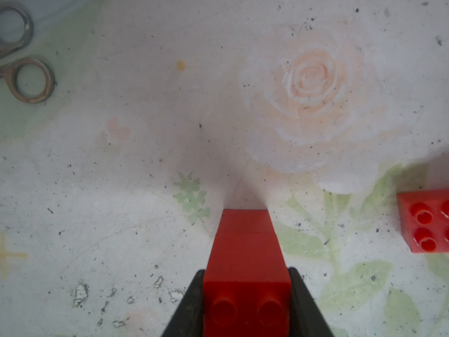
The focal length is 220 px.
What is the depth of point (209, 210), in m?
0.154
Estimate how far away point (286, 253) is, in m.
0.157
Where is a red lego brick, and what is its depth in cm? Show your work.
Pixel: (246, 283)
Edge pixels: (203, 285), (290, 285)
Size in the image = 290 - 203 = 87 px
Actual size ~ 3.0 cm
Depth = focal length * actual size / size in the image = 220 * 3.0 / 87 = 7.6 cm
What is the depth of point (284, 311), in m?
0.075
